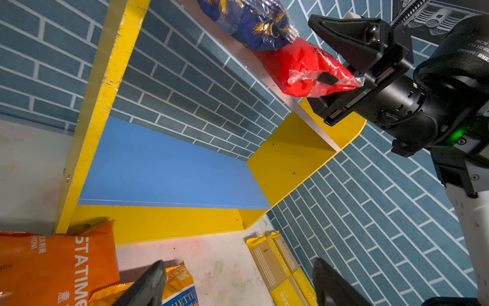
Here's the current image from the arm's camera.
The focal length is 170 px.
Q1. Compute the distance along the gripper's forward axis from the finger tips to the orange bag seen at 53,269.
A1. It's 3.4 inches.

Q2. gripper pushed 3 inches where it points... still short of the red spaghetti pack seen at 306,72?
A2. Yes.

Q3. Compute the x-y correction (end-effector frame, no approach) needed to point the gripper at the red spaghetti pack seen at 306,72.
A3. Needs 2.5 inches right and 3.5 inches up to point at the red spaghetti pack seen at 306,72.

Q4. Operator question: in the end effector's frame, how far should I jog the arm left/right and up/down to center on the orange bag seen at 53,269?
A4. In the gripper frame, pointing the fingers straight at the orange bag seen at 53,269 calls for a shift of 9.5 inches left and 4.9 inches down.

